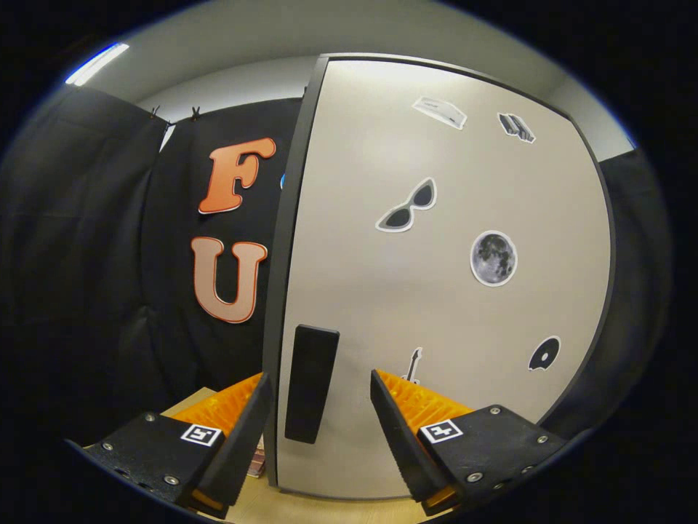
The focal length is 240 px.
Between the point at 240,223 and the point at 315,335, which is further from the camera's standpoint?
the point at 240,223

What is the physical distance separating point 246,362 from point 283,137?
2.755 feet

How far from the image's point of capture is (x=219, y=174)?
0.634m

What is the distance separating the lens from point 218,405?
8.1cm

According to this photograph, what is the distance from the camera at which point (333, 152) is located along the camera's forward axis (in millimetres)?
170

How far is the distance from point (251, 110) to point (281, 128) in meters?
0.185

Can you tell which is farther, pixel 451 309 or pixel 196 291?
pixel 196 291

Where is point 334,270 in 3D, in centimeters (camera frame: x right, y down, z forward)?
(-1.0, 0.7, 17.2)

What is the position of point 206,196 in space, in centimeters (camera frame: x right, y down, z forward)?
(-46.2, -25.2, 64.2)

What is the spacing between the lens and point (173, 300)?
680mm

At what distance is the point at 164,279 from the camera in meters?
0.662

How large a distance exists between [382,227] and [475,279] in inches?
3.49

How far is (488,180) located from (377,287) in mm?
142

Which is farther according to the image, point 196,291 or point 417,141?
point 196,291

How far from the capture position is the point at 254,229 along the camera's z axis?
0.631 meters

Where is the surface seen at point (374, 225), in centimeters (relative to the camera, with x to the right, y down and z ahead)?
(1.9, -3.0, 17.0)

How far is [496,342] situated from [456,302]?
65 millimetres

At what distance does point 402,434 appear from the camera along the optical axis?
0.072 metres

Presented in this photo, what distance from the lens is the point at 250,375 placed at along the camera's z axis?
656 mm

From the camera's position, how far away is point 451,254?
16.9cm

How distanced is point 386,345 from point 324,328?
0.171ft
